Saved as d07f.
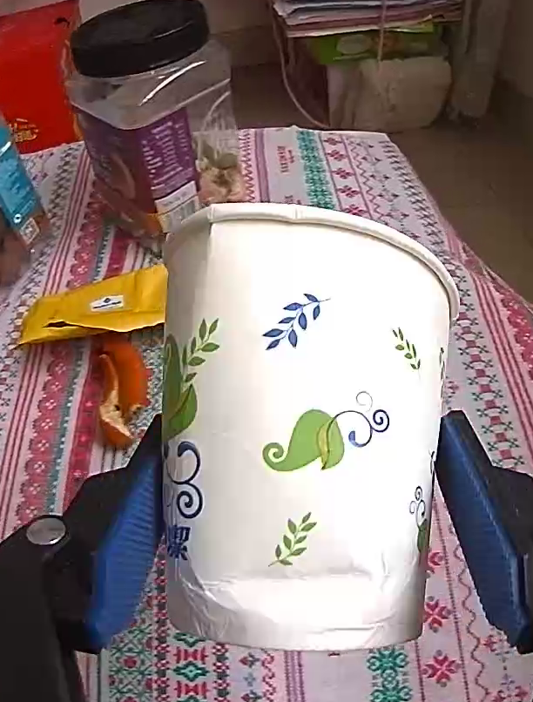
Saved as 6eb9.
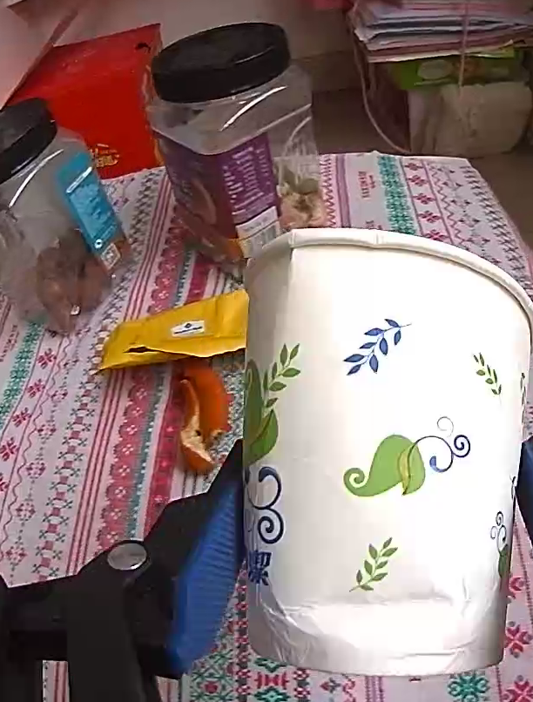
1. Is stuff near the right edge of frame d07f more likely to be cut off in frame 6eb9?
yes
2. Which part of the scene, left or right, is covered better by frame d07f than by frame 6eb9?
right
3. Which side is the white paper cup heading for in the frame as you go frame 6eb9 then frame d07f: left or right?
left
